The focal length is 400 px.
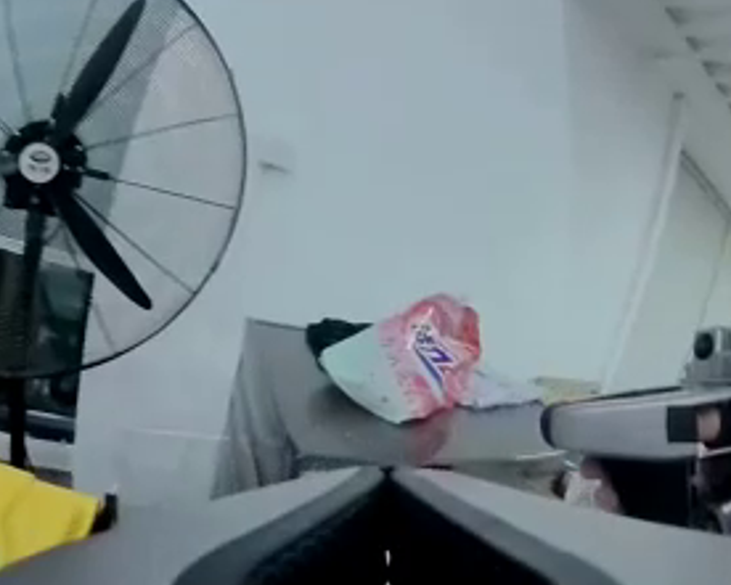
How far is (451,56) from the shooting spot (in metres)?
1.156

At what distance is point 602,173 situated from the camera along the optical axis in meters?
1.598

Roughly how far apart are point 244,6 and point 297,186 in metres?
0.507

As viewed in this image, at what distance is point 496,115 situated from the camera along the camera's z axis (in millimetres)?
1280

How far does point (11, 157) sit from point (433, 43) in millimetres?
1149

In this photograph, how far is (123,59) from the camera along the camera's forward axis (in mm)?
614

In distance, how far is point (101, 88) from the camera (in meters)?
0.594

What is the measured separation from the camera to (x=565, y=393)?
179.3cm

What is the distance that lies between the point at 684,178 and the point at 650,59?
1.024 meters

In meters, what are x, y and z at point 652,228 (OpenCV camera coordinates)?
(1.540, -0.333, 1.845)

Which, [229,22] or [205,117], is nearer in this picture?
[205,117]

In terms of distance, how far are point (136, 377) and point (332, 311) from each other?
0.588 m

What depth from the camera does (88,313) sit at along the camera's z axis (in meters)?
0.736

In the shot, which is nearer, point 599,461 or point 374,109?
point 599,461

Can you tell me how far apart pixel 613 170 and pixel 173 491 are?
209.2cm

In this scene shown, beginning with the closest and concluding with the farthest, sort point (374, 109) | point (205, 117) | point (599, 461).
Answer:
point (599, 461), point (205, 117), point (374, 109)

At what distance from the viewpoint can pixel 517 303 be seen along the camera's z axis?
1.531 meters

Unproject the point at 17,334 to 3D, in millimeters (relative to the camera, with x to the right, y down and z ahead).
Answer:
(-718, 93, 677)

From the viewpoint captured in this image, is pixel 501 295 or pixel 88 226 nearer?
pixel 88 226

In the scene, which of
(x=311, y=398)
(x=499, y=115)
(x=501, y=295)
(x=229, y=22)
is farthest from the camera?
(x=501, y=295)

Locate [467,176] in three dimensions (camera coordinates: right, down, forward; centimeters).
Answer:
(34.4, -39.4, 129.0)

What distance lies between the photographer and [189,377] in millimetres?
1061

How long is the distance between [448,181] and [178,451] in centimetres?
111.6
